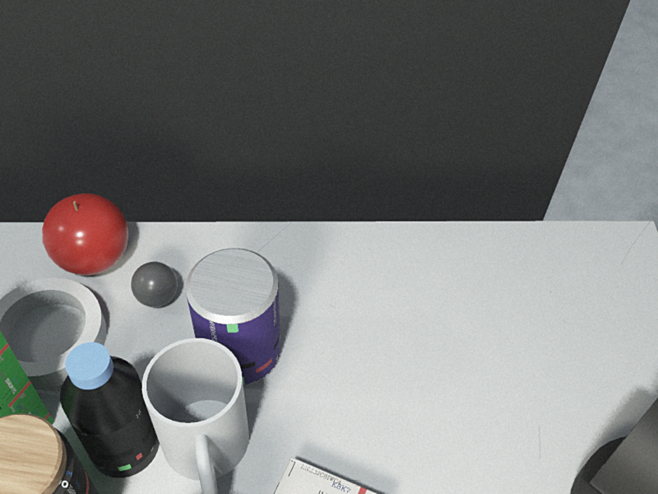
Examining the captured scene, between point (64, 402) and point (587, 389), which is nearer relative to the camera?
point (64, 402)

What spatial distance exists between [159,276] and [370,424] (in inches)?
9.11

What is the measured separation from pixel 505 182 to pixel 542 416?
0.53 m

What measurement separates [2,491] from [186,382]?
187 millimetres

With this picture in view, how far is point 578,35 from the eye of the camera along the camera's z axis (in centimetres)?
91.9

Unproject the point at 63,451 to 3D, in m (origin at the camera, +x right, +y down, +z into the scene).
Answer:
(-0.168, 0.130, 0.478)

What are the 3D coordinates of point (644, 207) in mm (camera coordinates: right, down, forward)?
(818, -103, 1953)

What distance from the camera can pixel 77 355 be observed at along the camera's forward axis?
0.52 meters

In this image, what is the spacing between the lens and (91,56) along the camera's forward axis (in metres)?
0.92

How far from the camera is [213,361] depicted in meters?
0.60

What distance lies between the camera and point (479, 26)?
0.91 metres

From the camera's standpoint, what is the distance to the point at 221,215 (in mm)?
1165

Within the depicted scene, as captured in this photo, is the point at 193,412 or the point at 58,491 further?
the point at 193,412

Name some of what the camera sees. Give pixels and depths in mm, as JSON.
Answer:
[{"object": "mug", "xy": [196, 396], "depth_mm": 645}, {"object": "bottle", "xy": [108, 411], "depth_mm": 534}]

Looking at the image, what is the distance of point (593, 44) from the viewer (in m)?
0.93

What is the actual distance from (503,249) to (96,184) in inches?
24.47

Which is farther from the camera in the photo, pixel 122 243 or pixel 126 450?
pixel 122 243

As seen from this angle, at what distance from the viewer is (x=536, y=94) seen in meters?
0.99
